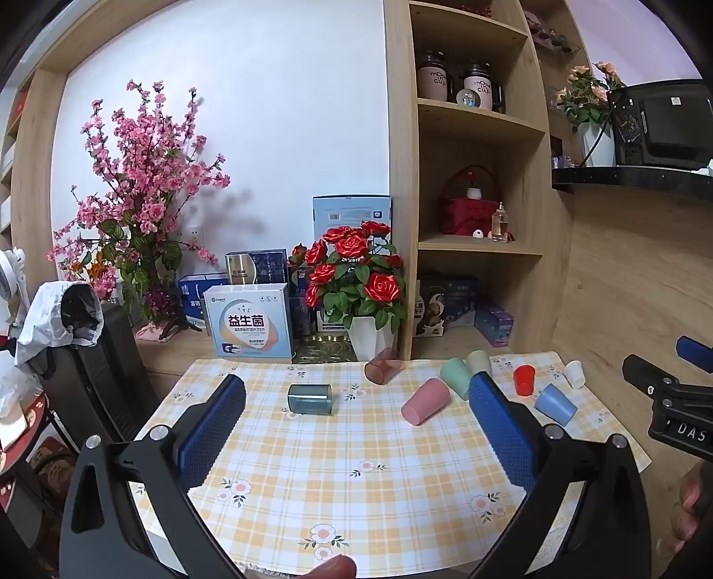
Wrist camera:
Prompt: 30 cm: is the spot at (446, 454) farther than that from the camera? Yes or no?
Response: yes

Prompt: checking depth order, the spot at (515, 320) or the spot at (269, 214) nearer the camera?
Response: the spot at (515, 320)

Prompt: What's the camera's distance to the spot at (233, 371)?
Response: approximately 74 cm

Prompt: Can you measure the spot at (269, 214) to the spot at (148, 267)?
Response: approximately 56 cm

